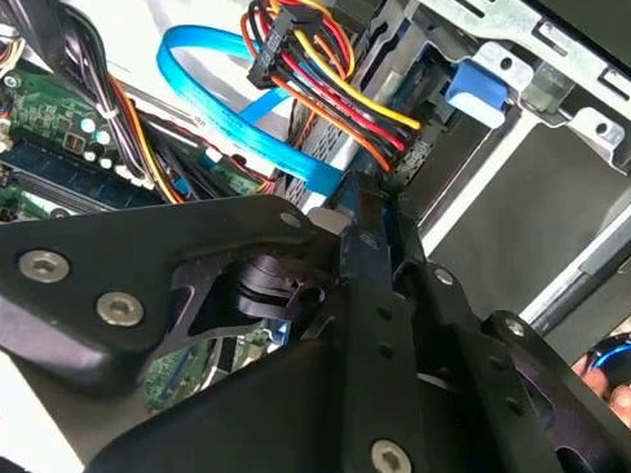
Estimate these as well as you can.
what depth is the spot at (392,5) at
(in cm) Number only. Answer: 19.5
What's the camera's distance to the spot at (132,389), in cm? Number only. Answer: 7.0
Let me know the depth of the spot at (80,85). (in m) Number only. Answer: 0.224
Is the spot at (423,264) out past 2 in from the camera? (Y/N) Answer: Y
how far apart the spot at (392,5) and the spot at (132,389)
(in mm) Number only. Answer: 174
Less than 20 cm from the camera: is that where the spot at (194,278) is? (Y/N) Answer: Y
